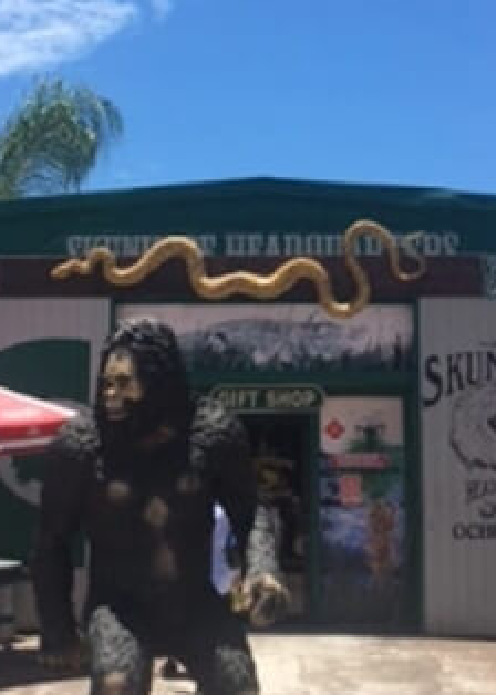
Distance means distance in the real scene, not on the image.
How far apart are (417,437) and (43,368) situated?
3.78 m

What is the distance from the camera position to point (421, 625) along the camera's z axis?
46.9 ft

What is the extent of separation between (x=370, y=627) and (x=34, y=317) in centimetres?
452

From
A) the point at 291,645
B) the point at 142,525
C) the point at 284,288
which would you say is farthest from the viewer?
the point at 291,645

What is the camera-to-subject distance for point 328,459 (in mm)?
14683

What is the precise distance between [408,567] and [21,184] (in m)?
8.90

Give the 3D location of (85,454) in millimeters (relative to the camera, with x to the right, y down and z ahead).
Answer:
(-629, 413, 5598)

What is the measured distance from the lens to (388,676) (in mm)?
11687

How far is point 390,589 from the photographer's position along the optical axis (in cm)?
1467

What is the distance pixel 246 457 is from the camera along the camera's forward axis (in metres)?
5.72

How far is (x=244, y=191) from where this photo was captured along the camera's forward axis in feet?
47.2

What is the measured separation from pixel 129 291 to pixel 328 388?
7.35 ft

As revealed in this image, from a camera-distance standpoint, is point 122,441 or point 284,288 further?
point 284,288

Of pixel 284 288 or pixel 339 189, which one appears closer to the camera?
pixel 284 288

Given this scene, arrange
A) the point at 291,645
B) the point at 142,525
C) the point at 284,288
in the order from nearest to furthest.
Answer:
the point at 142,525
the point at 284,288
the point at 291,645

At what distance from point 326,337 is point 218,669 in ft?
30.3

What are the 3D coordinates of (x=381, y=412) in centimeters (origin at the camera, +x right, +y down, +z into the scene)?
(135, 65, 1471)

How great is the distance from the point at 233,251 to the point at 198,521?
886 cm

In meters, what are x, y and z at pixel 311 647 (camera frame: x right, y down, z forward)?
(0.56, 2.66, 13.13)

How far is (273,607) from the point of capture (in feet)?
17.8

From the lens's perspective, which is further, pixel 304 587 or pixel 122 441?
pixel 304 587

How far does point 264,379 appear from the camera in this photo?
14.6 metres

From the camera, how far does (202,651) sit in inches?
218
